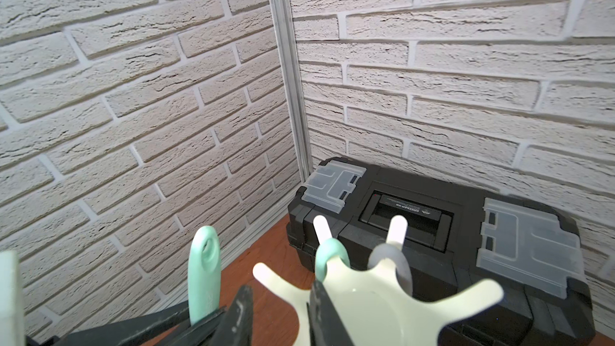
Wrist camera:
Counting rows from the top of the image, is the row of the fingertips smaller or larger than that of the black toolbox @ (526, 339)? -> smaller
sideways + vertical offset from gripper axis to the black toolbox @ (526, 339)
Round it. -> 28cm to the right, 21cm down
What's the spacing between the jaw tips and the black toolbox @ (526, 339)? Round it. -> ~37cm
